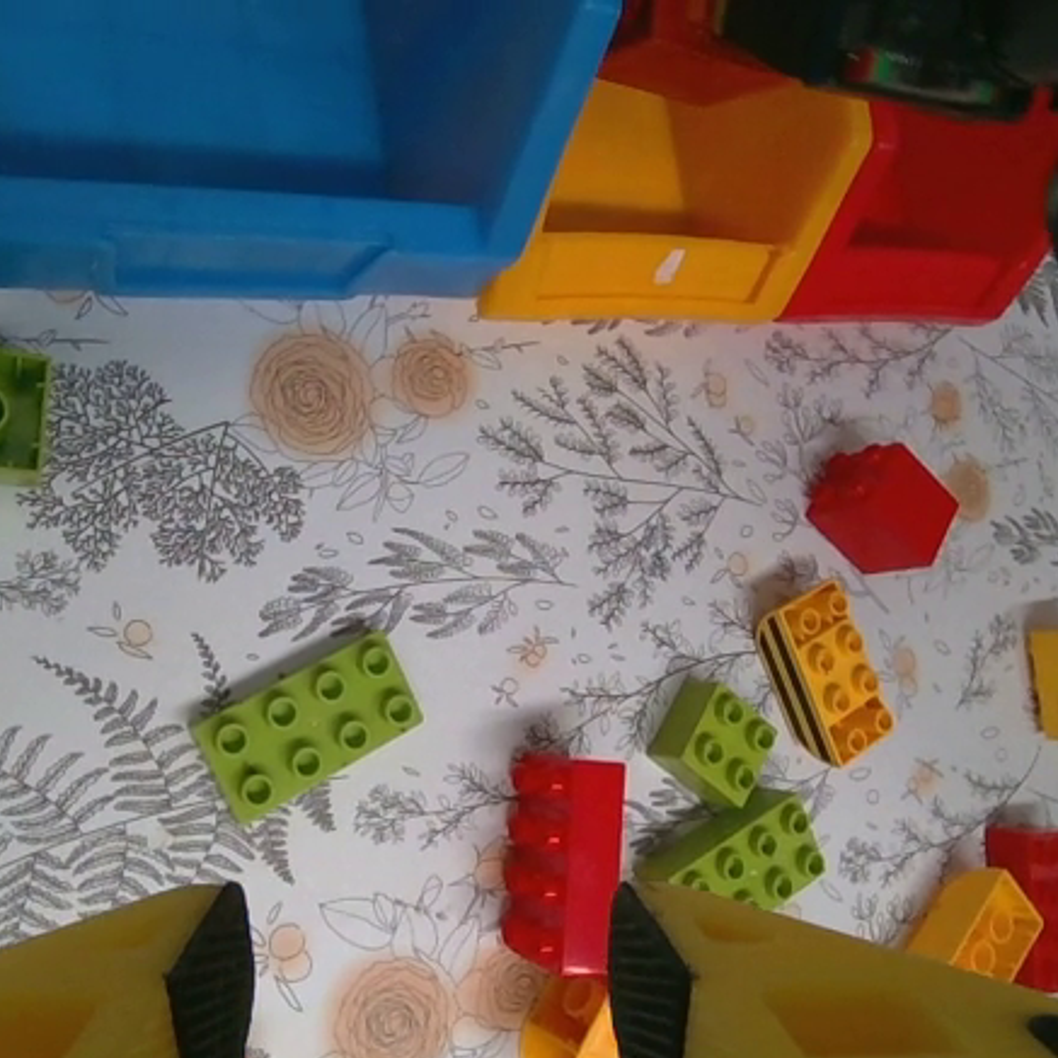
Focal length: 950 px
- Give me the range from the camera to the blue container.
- 0.276 meters
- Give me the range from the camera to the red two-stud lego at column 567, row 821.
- 0.283 meters
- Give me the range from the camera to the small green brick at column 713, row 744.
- 0.319 meters
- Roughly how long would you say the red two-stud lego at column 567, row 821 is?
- 0.062 meters
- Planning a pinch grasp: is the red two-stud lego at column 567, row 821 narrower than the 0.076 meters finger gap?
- Yes
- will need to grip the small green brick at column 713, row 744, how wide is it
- 0.035 meters
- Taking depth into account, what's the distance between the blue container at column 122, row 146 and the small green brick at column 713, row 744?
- 0.265 meters
